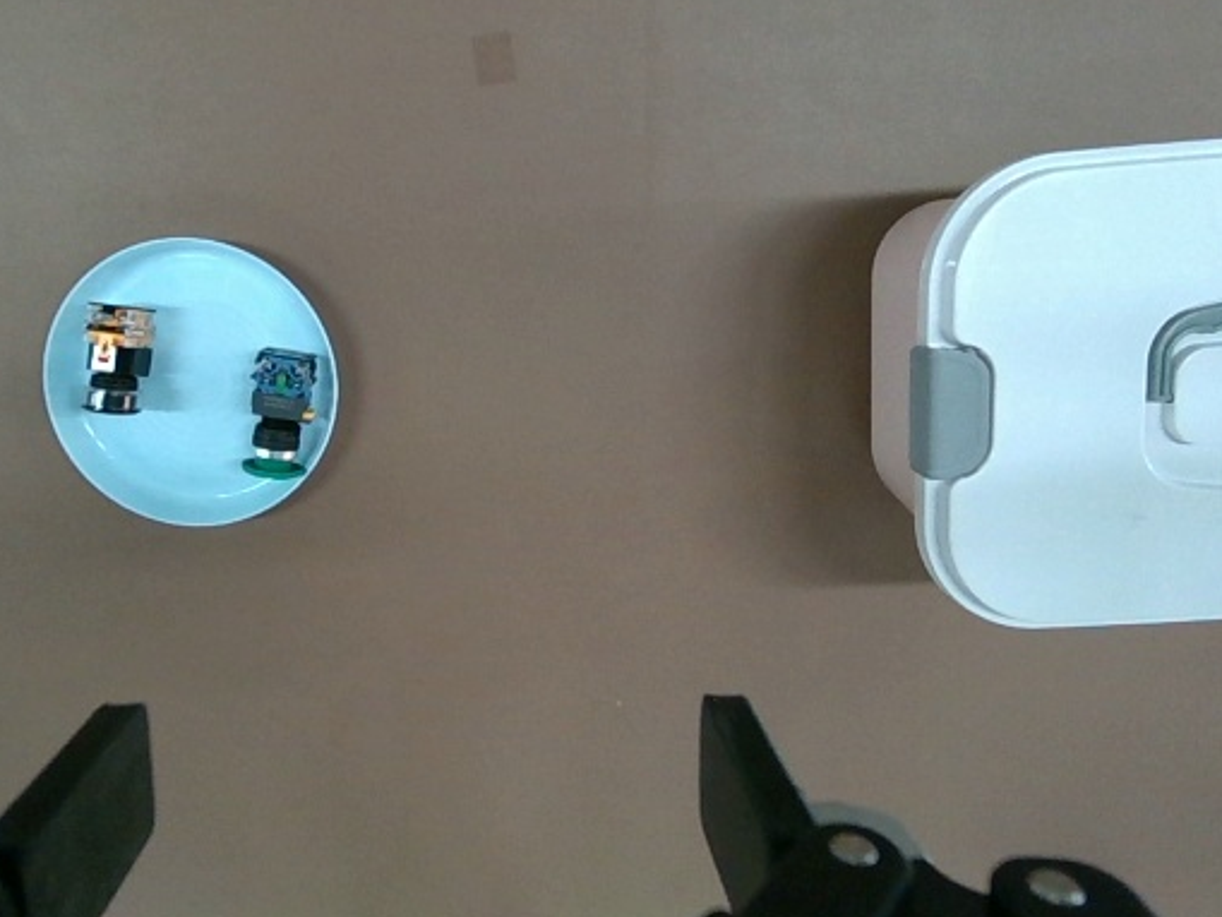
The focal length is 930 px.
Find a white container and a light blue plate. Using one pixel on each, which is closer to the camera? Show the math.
White container: pixel (1062, 308), depth ~ 44.1 cm
Light blue plate: pixel (164, 462), depth ~ 60.7 cm
Compare the depths: 44.1 < 60.7
Closer to the camera: white container
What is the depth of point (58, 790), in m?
0.12
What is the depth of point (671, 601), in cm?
62.7
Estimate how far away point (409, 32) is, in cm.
56.1
